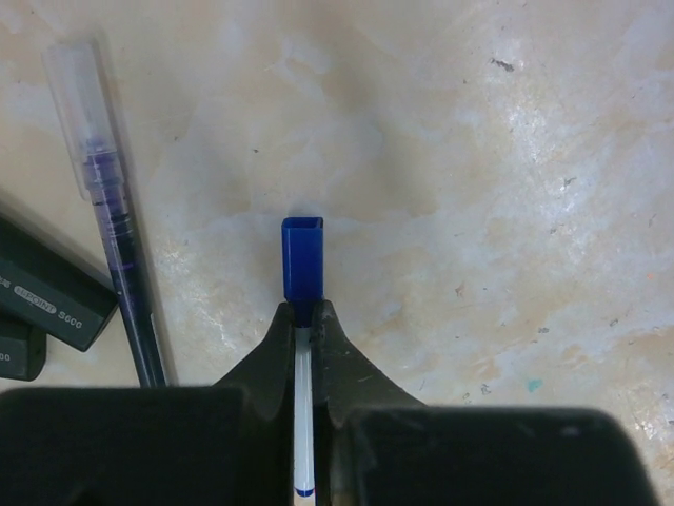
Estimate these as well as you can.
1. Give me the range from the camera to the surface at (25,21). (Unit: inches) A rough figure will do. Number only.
5
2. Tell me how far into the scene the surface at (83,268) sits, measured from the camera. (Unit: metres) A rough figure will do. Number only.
0.15
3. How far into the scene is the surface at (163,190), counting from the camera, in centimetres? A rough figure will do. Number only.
14
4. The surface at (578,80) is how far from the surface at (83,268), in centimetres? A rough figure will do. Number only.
16
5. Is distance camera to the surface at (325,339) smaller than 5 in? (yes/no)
Yes
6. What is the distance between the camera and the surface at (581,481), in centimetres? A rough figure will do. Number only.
3
